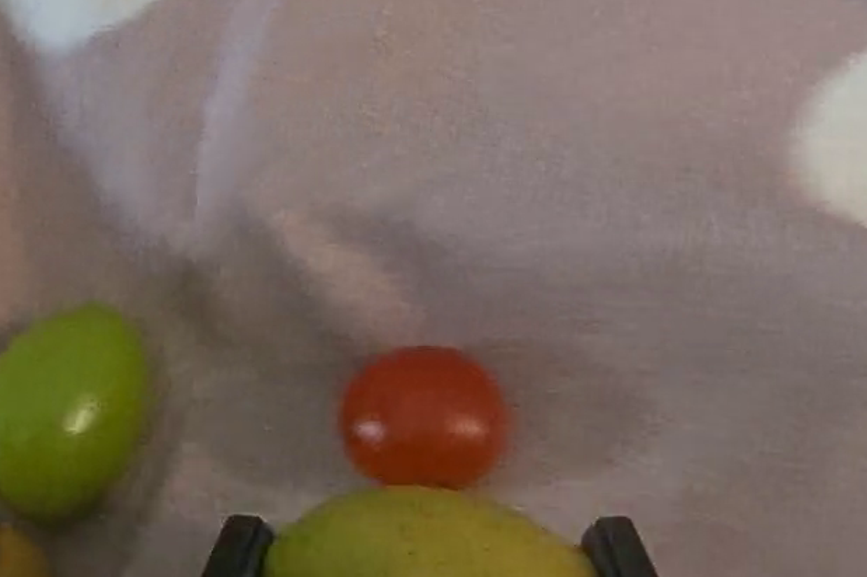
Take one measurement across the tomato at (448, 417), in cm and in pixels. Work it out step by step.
Real span ≈ 2.9 cm
Edges: (341, 417), (507, 417)
Span in the image = 507 - 341 = 166 px
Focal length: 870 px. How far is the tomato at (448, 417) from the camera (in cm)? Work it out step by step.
Distance = focal length · real span / span in the image = 870 · 2.9 / 166 = 15.2 cm
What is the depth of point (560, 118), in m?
0.17
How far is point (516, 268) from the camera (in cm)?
15.9
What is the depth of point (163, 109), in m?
0.16
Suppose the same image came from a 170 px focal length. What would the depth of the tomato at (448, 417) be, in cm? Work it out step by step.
Distance = focal length · real span / span in the image = 170 · 2.9 / 166 = 3.0 cm
